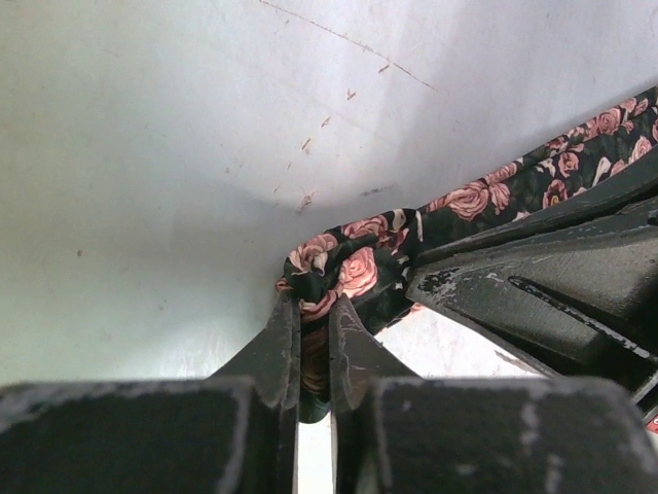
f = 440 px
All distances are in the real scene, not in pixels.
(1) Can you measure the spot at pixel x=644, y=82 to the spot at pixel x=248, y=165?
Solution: approximately 0.292 m
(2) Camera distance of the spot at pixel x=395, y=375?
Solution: approximately 0.078 m
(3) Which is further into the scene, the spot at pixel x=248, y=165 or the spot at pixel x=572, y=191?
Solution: the spot at pixel x=572, y=191
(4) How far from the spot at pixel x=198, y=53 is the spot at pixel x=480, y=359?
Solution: approximately 0.198 m
